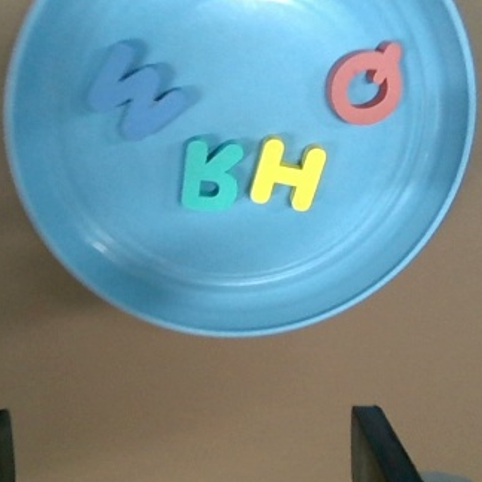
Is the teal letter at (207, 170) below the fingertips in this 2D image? no
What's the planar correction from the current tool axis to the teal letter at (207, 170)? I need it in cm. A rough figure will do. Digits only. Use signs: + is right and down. [1, -6]
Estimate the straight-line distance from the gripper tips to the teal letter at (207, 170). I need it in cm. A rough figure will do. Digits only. 13
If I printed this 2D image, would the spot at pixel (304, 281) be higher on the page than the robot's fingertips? yes
